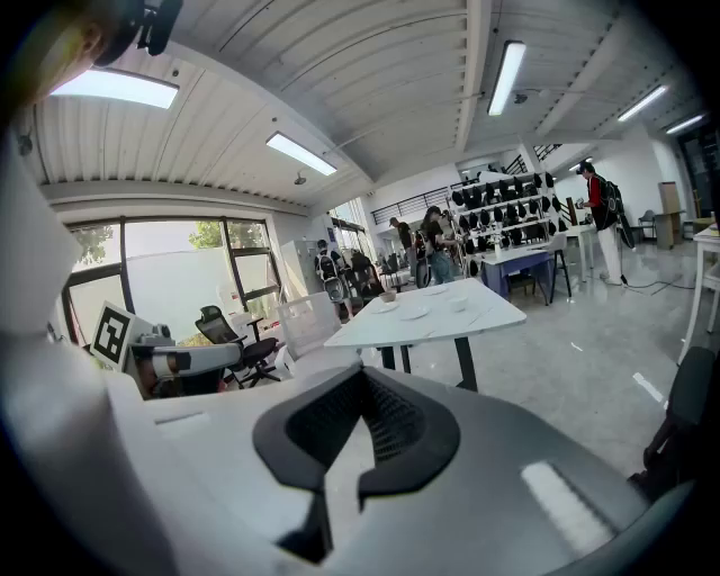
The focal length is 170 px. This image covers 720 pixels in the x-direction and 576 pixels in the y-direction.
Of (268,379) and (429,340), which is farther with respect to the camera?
(268,379)

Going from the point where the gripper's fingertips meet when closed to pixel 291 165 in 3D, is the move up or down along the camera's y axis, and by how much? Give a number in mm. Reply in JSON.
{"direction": "up", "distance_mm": 1991}

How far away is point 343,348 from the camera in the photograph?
0.600 meters

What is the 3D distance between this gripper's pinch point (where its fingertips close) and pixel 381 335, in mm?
512

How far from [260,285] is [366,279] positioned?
225.1 cm

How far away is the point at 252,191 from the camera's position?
260.3cm

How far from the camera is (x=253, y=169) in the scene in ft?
6.724

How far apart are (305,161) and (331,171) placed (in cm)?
52.0

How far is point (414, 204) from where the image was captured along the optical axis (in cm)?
516.4

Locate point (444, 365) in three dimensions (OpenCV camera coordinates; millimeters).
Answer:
(742, 750, 1385)

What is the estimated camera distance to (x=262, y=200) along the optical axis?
288.1 centimetres

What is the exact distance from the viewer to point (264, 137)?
5.093 feet

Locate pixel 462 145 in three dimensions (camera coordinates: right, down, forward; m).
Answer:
(1.894, -2.642, 2.444)

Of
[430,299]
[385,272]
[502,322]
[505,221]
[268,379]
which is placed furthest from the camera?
[385,272]

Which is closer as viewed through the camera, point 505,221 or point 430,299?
point 430,299

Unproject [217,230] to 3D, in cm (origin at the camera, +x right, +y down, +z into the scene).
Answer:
(-257.6, -94.0, 237.2)

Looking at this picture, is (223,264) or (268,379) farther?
(223,264)

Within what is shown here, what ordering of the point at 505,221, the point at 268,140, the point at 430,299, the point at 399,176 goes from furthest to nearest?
the point at 399,176, the point at 505,221, the point at 268,140, the point at 430,299

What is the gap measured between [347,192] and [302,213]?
1.236m

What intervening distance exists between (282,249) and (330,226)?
2307 millimetres

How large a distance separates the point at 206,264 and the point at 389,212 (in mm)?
5319

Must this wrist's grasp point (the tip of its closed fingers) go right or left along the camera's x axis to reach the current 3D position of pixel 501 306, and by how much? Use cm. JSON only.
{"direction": "right", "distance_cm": 48.7}

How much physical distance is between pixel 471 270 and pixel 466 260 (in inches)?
12.17

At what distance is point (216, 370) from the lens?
0.526ft

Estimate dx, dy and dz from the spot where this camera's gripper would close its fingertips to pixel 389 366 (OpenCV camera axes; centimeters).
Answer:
(12.5, 32.5, 61.9)

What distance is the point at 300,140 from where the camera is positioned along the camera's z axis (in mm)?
1834

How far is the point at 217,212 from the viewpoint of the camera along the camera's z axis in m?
2.236
